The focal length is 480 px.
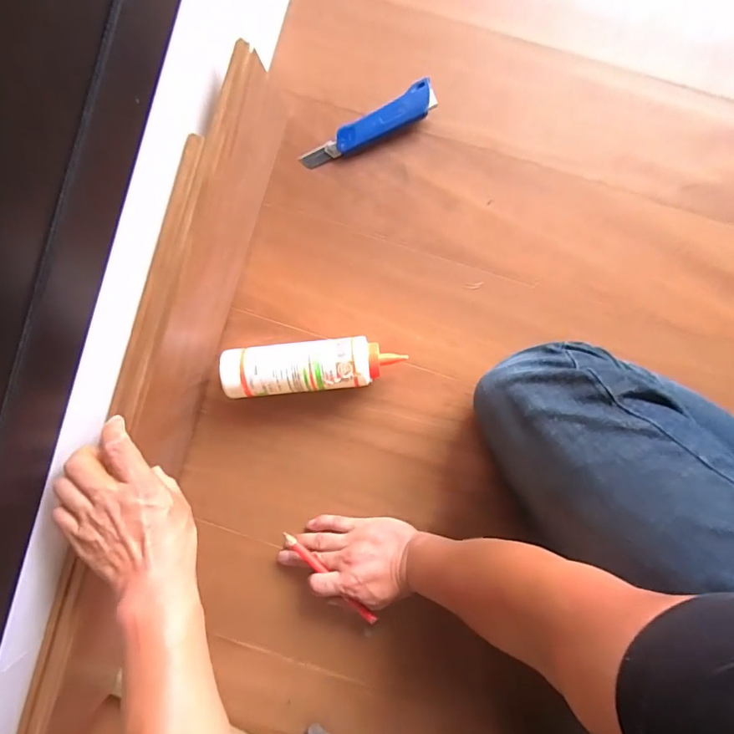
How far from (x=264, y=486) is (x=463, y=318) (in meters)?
0.330

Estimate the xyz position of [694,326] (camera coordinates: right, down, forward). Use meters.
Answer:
(0.395, -0.049, 0.581)

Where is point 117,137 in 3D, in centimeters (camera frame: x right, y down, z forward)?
(-19.2, -17.7, 37.1)

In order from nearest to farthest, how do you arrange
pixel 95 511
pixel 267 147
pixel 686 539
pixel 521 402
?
pixel 686 539
pixel 95 511
pixel 521 402
pixel 267 147

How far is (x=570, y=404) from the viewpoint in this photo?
443 mm

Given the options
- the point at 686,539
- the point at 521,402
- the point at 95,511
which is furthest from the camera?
the point at 521,402

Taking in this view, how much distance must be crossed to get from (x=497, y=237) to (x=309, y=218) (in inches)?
9.24

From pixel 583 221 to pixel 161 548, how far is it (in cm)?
57.1

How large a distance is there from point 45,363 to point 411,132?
46.9cm

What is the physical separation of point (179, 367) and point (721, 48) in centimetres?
75.7

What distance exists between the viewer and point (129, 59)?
1.181 feet

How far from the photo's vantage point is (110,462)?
42.1 centimetres

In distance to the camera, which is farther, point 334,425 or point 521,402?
point 334,425

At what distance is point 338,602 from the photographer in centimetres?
60.3

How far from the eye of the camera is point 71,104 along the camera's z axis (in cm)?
32.9

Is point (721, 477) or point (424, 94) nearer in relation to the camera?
point (721, 477)

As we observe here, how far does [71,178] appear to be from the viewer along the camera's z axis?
0.343 metres

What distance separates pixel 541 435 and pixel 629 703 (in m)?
0.239

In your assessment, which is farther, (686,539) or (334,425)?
(334,425)

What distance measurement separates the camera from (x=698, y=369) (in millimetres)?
585

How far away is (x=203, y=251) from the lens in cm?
49.0

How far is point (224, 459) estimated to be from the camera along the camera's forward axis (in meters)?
0.618

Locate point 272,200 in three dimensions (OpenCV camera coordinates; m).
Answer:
(-0.118, -0.207, 0.597)
